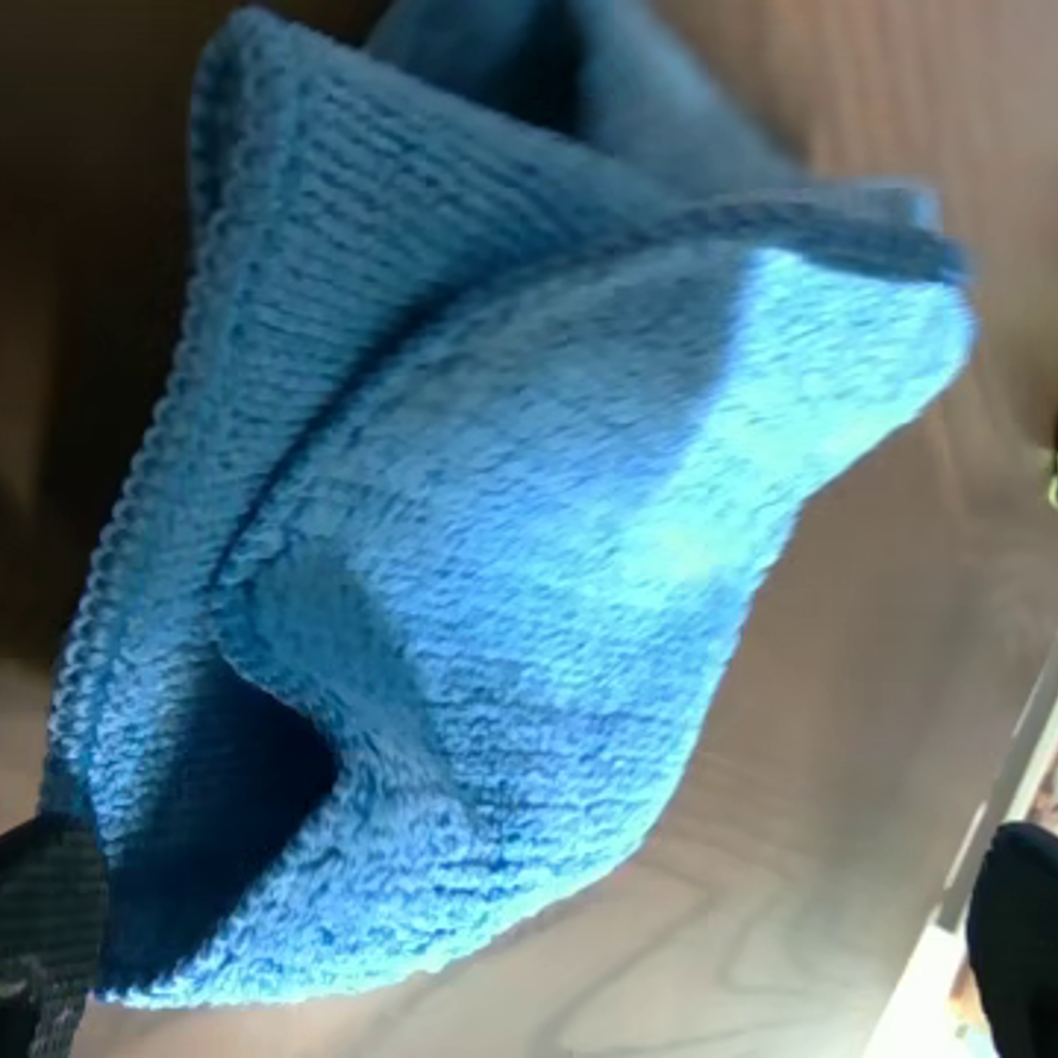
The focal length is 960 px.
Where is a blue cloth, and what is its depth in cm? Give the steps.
Pixel: (542, 362)
Opposite edges: (330, 990), (600, 154)
Span in pixels = √((600 − 330)² + (990 − 154)²) = 879 px
Actual span ≈ 10.4 cm
Distance from the camera = focal length × actual span / span in pixels = 960 × 10.4 / 879 = 11.4 cm
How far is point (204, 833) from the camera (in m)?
0.103
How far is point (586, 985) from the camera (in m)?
0.286
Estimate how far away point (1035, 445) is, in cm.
51.3
